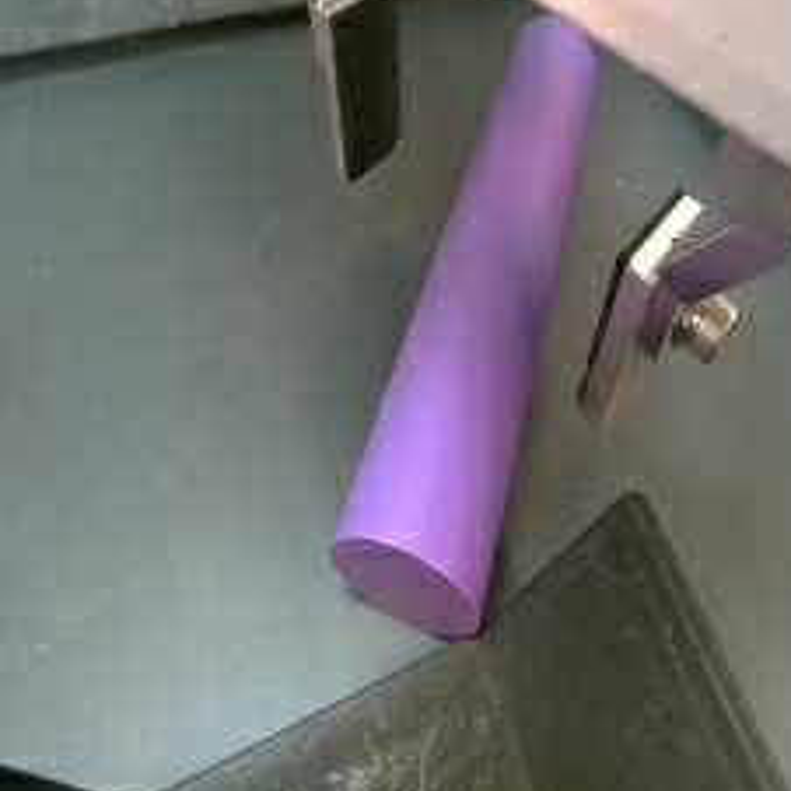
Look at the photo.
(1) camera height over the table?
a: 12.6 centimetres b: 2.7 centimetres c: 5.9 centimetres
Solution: a
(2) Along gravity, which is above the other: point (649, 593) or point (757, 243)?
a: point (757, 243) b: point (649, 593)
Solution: a
